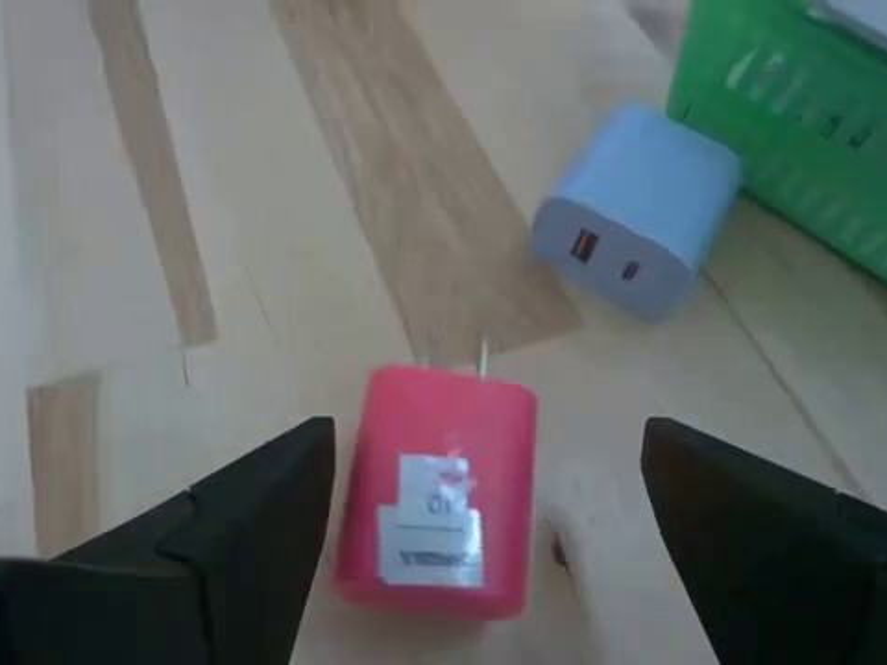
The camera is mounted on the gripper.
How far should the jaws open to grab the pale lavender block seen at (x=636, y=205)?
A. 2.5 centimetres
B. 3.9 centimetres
B.
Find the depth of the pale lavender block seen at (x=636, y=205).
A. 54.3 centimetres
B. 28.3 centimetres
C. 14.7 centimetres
C.
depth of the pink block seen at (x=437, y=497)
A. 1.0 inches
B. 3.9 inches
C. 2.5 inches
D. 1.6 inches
B.
